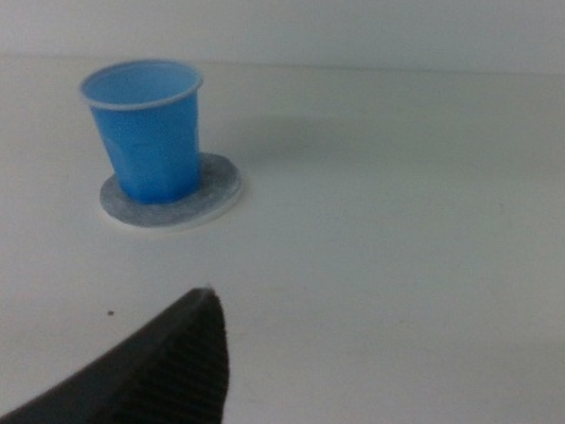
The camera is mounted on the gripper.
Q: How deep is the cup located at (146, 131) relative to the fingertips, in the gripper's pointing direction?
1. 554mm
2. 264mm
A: 2.
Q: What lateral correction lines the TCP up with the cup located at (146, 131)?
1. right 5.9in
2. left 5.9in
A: 2.
